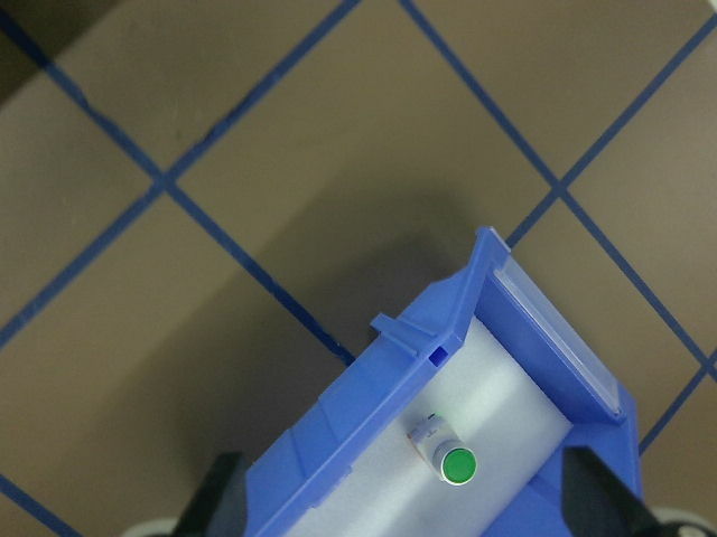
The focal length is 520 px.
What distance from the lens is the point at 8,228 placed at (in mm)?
371

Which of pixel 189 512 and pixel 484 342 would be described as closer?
pixel 189 512

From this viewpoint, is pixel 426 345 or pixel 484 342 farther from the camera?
pixel 484 342

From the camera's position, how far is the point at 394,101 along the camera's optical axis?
0.429 metres

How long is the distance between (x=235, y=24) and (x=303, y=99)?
75mm

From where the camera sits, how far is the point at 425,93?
43.5 centimetres

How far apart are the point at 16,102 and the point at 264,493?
0.323 metres

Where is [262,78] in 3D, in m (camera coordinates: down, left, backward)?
(-0.148, 0.078, -0.405)

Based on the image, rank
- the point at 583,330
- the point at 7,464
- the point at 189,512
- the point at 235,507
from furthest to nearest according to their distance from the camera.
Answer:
the point at 583,330
the point at 7,464
the point at 235,507
the point at 189,512

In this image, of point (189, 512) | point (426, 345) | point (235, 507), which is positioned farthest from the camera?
point (426, 345)

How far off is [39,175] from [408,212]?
0.919ft

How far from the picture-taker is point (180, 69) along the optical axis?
0.391m

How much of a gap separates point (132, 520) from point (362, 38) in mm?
422

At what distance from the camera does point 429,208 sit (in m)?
0.441

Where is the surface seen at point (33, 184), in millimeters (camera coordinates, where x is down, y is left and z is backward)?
(-61, 238, -373)

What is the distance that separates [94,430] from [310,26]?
354 mm

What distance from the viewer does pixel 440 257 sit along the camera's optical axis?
44.6cm

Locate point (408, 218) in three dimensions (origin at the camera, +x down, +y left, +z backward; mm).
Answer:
(-42, -38, -437)

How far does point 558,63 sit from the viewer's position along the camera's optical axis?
1.512 ft

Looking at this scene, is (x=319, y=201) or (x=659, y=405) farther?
(x=659, y=405)

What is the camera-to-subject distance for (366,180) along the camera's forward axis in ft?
1.404

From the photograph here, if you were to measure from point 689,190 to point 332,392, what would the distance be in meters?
0.393

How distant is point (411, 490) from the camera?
1.412 feet
